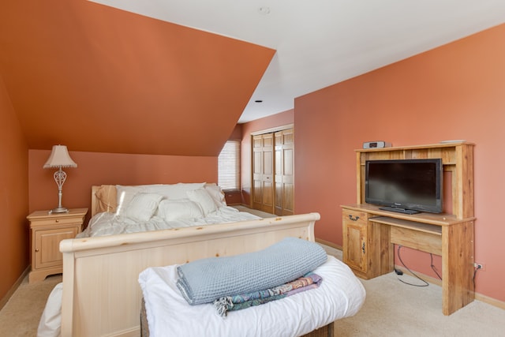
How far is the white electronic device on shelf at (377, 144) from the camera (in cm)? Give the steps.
Opposite edges: (362, 145), (391, 144)
Physical size ≈ 34.0 cm
Apparent size = √((391 - 362)² + (145 - 144)²) = 29 px
Focal length ≈ 260 px
Distance from the camera = focal length × physical size / apparent size = 260 × 34.0 / 29 = 304.8 cm
